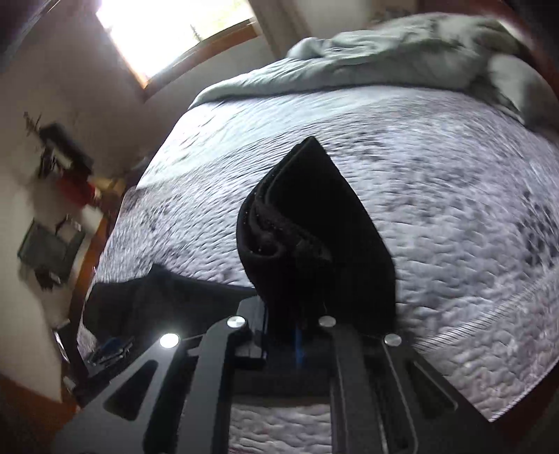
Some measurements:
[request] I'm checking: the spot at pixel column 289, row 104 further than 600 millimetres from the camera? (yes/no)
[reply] Yes.
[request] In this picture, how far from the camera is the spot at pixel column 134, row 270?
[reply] ~469 millimetres.
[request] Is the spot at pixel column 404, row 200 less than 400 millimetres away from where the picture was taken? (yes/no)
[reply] Yes.
